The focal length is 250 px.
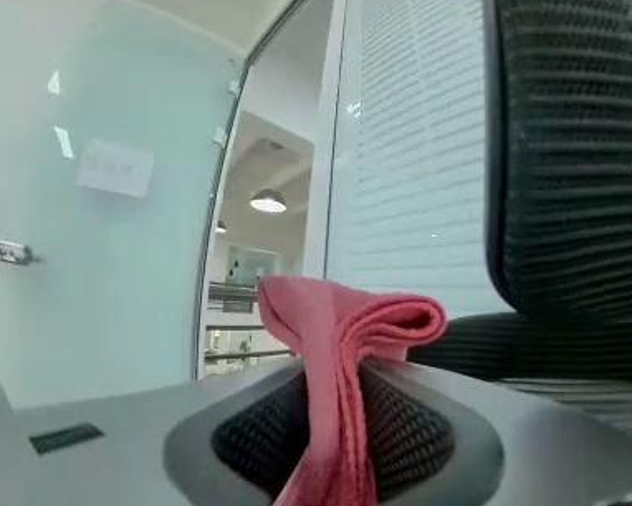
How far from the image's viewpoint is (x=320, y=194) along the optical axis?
1.345 ft

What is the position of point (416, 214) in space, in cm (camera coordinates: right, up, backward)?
(11.7, 4.5, -27.5)

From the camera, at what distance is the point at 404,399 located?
0.232 feet

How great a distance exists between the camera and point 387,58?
35.3 centimetres

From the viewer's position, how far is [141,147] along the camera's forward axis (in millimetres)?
940

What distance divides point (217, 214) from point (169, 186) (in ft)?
0.850

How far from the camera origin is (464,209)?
0.751 feet

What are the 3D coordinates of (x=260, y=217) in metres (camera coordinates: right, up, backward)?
(-0.844, 0.534, -3.731)

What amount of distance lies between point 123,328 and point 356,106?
1.123m

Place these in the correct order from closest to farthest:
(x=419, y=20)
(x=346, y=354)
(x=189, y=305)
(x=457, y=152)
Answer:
(x=346, y=354) → (x=457, y=152) → (x=419, y=20) → (x=189, y=305)

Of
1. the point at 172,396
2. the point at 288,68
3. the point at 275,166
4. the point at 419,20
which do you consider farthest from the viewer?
the point at 275,166

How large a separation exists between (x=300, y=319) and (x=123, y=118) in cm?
131.3

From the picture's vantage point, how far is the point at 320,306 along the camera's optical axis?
0.103 metres

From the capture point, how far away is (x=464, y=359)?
0.134 metres

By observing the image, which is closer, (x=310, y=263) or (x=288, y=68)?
(x=310, y=263)

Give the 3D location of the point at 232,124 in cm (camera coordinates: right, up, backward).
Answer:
(-46.3, 68.6, -122.9)

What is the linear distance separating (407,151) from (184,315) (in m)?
1.112

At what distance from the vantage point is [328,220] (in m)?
0.392

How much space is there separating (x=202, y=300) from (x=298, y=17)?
4.716 feet

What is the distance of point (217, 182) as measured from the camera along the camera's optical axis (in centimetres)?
118.0

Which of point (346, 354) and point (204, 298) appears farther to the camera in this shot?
point (204, 298)

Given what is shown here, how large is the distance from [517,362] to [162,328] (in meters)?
1.192

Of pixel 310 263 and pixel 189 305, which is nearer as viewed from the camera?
pixel 310 263
